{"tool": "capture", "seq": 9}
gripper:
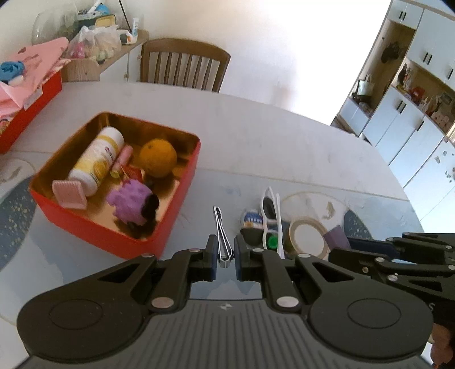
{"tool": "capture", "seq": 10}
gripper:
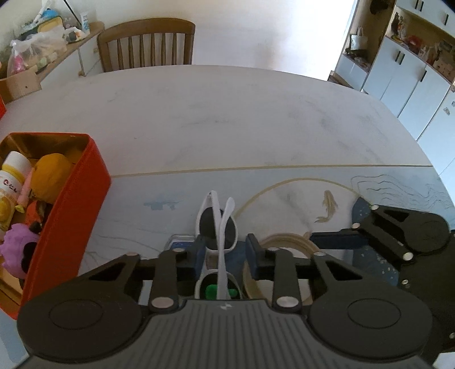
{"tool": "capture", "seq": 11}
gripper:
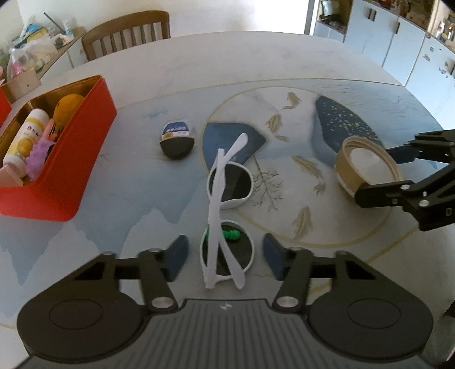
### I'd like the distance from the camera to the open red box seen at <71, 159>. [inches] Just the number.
6.7

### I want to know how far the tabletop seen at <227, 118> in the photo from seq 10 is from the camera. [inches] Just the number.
11.7

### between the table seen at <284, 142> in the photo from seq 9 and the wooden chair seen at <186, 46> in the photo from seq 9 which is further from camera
wooden chair

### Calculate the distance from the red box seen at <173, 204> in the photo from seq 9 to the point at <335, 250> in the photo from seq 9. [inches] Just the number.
6.7

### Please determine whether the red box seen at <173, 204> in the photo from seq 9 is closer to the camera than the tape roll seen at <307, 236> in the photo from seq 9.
Yes.

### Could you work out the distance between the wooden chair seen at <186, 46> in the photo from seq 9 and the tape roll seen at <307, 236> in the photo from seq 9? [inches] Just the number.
40.5

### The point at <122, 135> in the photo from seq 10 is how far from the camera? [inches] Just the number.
10.3

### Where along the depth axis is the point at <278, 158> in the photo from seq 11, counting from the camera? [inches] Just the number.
8.4

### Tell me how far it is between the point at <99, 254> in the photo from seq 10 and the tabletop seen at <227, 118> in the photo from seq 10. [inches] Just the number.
9.5

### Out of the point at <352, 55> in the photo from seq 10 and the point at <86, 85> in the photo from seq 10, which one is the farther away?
point at <352, 55> in the photo from seq 10

